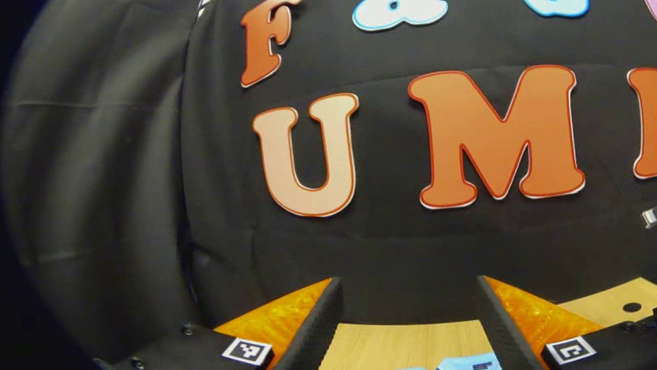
### In this picture, how far from the camera is the spot at (379, 226)? I need it in meters. Roughly is fine.
0.62 metres.

### Would you say the spot at (374, 139) or the spot at (209, 125) is farther from the camera?
The spot at (209, 125).

### What distance separates the spot at (192, 208) from the camera? I need it in meters. Roughly is fine.
0.83 metres.

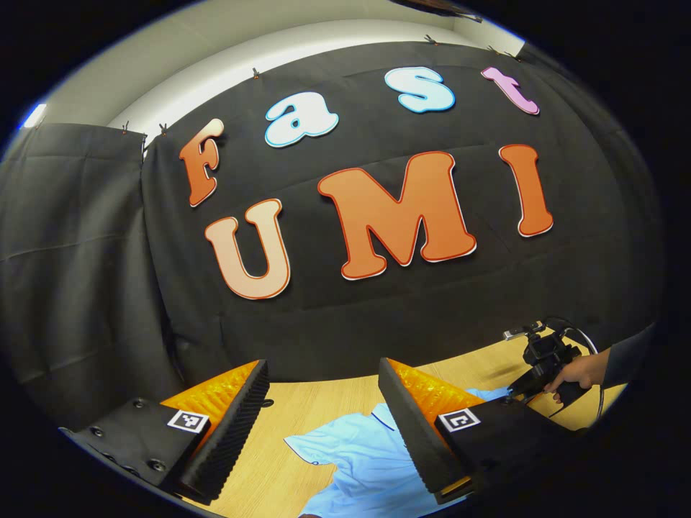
### In this picture, how far from the camera is the spot at (444, 349)? I need it in meters. Roughly is fine.
0.64 metres.

### Would you say the spot at (212, 236) or the spot at (400, 223) is farther from the camera?
The spot at (212, 236).

### What distance separates the spot at (260, 355) from the camera? I need it in meters. Roughly is fine.
0.71 metres.

